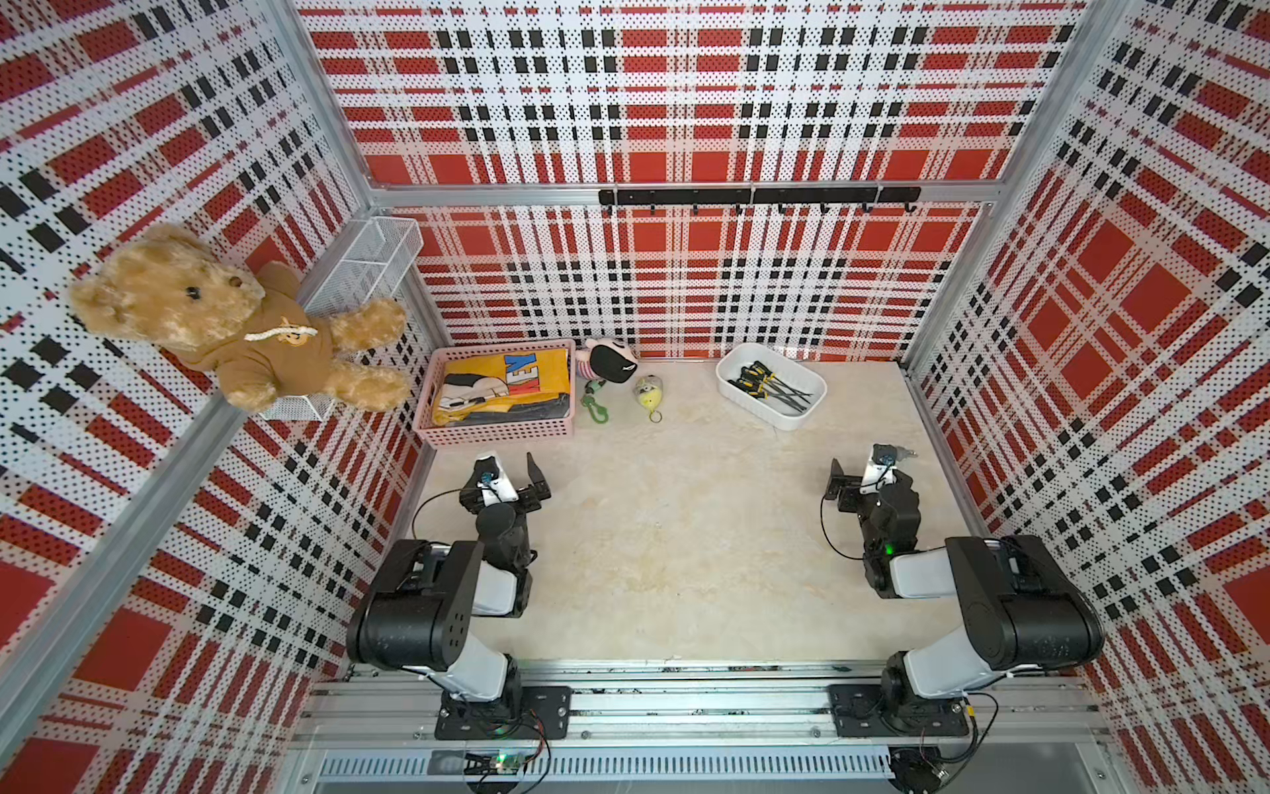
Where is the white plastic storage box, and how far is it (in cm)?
(783, 391), 117.9 cm
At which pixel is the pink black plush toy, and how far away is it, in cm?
(600, 359), 109.5 cm
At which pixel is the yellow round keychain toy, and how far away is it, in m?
(648, 388), 1.125 m
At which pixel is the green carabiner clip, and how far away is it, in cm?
(600, 414), 113.6 cm
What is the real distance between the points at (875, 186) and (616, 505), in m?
0.784
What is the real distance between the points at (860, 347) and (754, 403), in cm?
37.6
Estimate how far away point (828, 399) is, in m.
1.084
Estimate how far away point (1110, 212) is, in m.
0.724
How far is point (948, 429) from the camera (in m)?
1.137
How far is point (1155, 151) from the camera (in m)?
0.657
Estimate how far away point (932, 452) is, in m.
1.076
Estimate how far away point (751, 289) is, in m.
1.137
